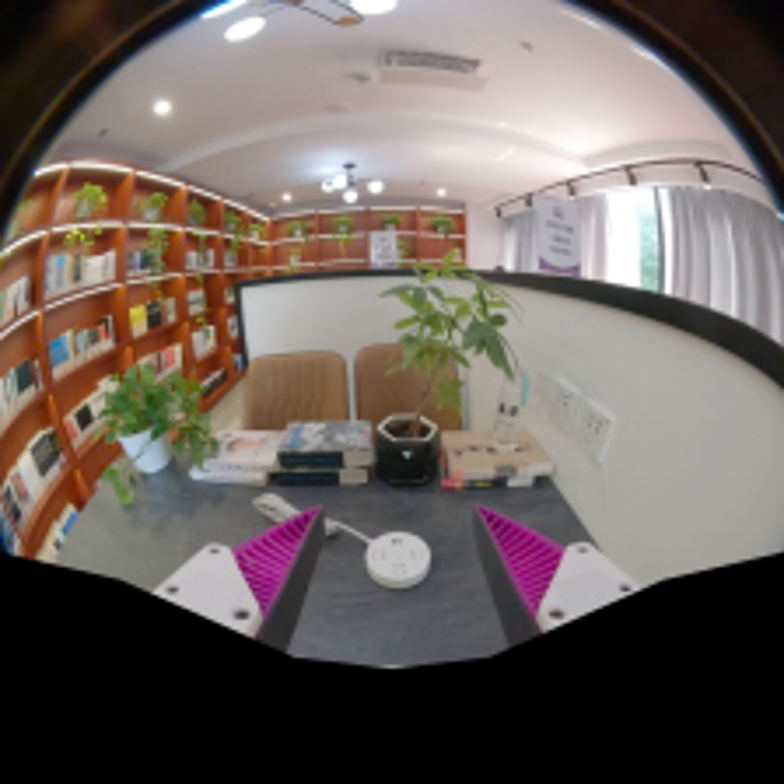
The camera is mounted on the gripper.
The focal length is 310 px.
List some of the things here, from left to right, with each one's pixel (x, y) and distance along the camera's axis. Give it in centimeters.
1. potted plant: [152, 418], 57.6 cm
2. potted plant: [197, 211], 219.8 cm
3. book: [236, 449], 67.4 cm
4. brown chair: [281, 390], 112.4 cm
5. book: [337, 442], 64.8 cm
6. potted plant: [341, 229], 437.6 cm
7. ceiling lamp: [348, 183], 244.9 cm
8. brown chair: [379, 393], 119.8 cm
9. potted plant: [390, 222], 432.8 cm
10. white round power strip: [393, 558], 42.6 cm
11. potted plant: [442, 225], 434.5 cm
12. book: [470, 456], 65.1 cm
13. white hanging banner: [558, 243], 61.0 cm
14. white wall socket: [565, 397], 57.3 cm
15. white wall socket: [593, 425], 47.0 cm

